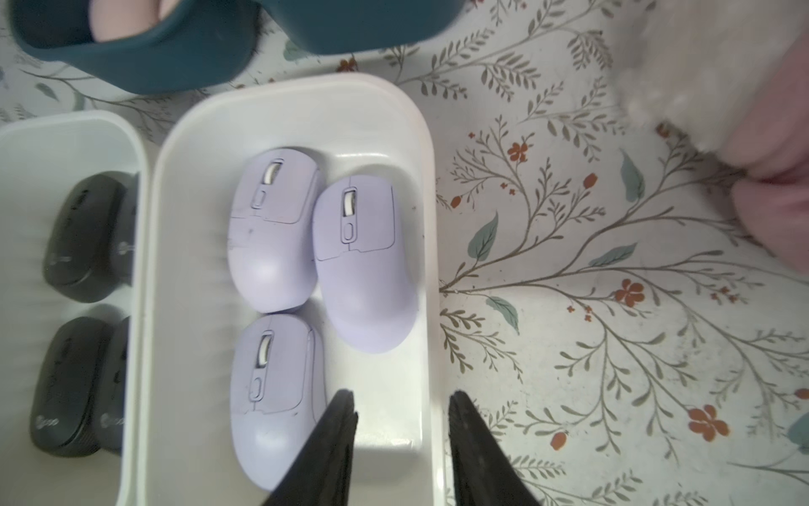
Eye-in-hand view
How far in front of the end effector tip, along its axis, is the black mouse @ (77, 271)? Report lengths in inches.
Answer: About 5.0 inches.
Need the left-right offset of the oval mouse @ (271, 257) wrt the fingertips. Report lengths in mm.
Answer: Should be 84 millimetres left.
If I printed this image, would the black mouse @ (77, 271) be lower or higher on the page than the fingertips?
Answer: The black mouse @ (77, 271) is higher in the image.
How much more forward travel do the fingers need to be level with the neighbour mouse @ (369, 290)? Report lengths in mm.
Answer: Something like 81 millimetres.
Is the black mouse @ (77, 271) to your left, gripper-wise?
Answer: Yep.
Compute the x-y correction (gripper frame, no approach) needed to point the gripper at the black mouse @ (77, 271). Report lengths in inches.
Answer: The gripper should go 10.1 inches left and 1.0 inches down.
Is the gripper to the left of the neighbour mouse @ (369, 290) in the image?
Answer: Nope.
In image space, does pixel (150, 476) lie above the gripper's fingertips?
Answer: Nope.
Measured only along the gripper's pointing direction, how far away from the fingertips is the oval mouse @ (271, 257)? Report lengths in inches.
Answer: Approximately 3.8 inches.
